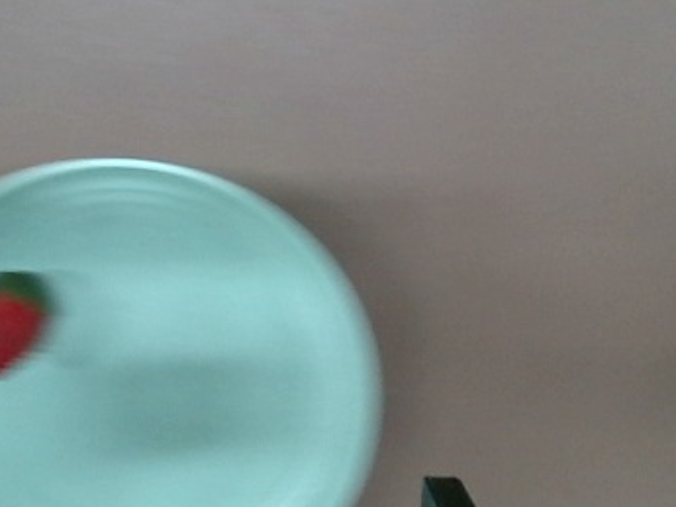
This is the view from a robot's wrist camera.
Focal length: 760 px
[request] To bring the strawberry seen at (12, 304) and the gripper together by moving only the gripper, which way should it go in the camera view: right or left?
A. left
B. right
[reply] A
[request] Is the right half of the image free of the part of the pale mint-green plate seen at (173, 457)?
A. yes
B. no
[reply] A
